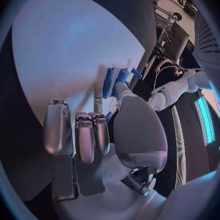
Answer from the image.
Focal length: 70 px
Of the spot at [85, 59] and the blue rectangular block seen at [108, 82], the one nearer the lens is the spot at [85, 59].
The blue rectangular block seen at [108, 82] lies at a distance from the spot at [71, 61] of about 7 cm.
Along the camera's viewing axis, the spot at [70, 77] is 7 cm out.
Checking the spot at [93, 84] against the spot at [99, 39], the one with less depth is the spot at [99, 39].
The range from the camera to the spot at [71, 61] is 6 cm.
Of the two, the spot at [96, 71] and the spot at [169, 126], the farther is the spot at [169, 126].
